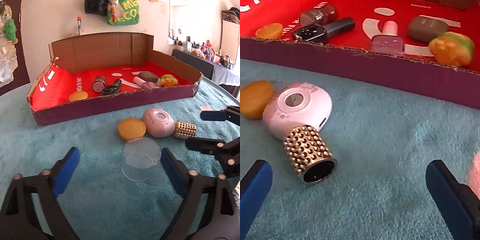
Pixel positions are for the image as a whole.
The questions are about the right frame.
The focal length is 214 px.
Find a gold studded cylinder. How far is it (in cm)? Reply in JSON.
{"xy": [310, 155], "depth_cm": 11.6}
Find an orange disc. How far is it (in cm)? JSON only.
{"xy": [253, 98], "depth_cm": 16.5}
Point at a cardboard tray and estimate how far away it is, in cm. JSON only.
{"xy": [382, 68], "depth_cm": 16.3}
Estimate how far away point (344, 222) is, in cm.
10.8
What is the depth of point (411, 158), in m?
0.135
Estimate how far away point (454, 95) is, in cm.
15.8
